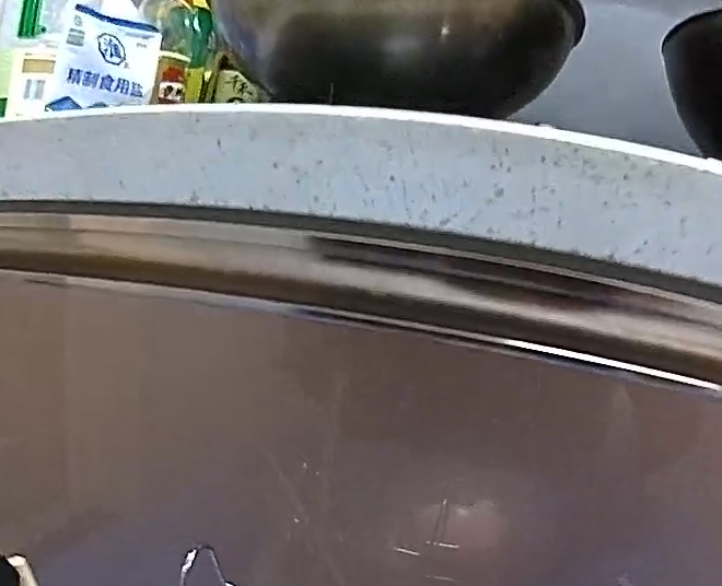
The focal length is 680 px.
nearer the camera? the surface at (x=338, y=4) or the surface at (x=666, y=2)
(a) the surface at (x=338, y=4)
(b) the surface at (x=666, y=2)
a
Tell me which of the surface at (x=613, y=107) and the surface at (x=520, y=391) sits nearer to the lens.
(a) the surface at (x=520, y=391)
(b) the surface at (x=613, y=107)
a
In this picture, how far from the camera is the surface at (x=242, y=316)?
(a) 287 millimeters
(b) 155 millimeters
a
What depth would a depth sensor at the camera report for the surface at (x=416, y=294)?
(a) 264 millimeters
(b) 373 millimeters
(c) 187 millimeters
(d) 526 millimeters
a
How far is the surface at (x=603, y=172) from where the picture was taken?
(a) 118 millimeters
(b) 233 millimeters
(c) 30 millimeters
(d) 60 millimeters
b
